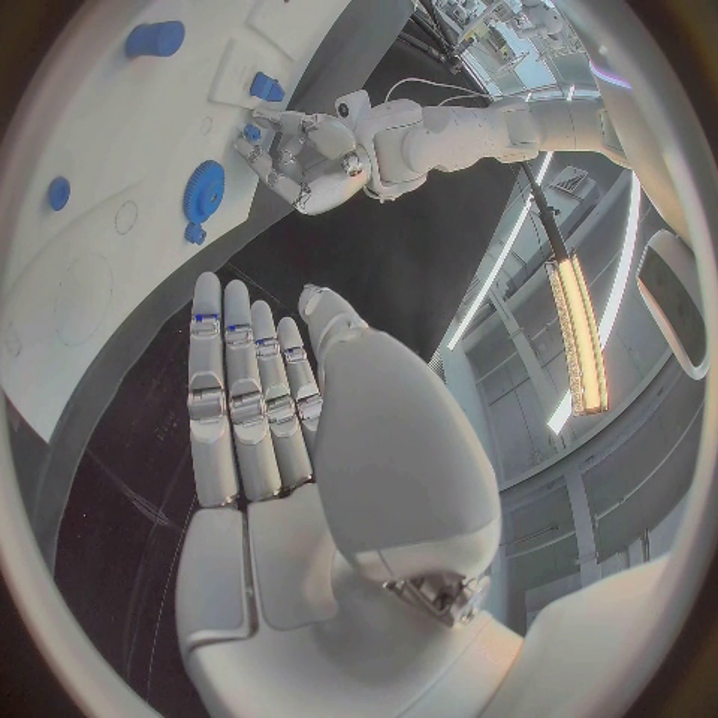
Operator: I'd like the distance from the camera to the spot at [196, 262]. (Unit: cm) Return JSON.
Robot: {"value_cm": 24.2}
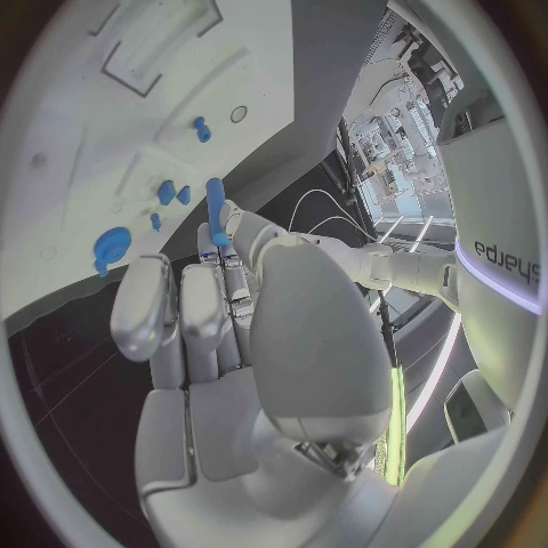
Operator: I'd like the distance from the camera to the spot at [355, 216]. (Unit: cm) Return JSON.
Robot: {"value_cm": 62.2}
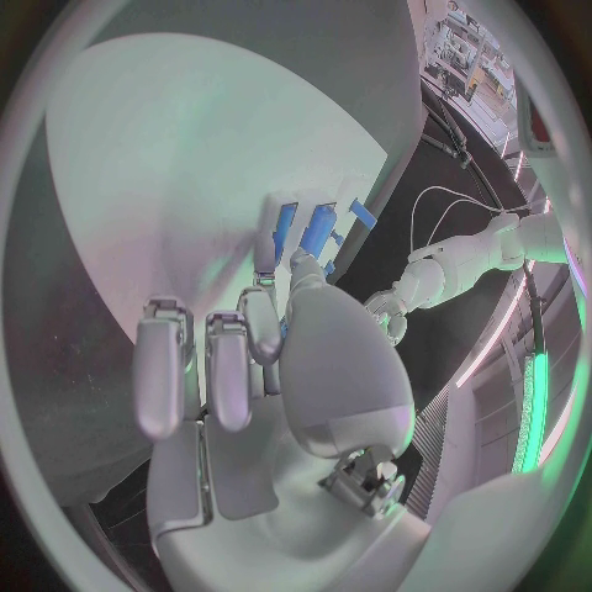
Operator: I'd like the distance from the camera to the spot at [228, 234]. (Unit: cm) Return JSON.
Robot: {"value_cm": 10.5}
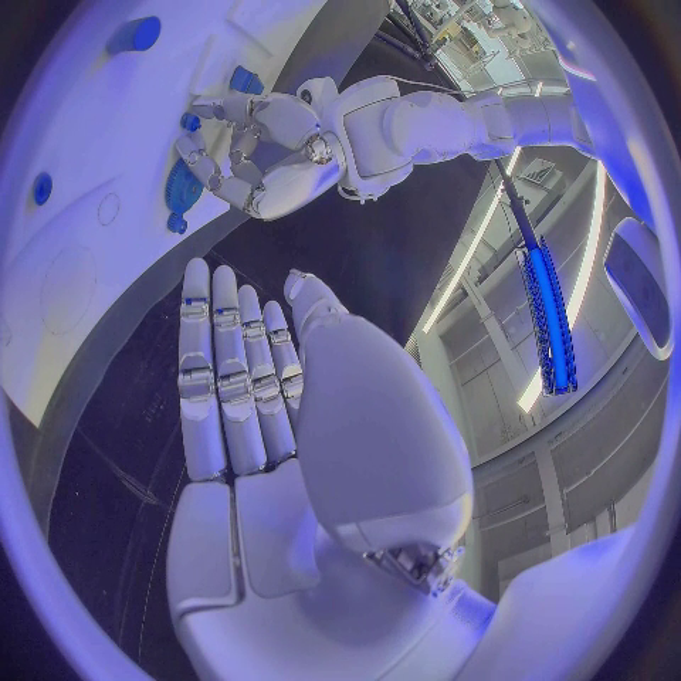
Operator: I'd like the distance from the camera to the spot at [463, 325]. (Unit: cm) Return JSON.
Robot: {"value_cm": 260.8}
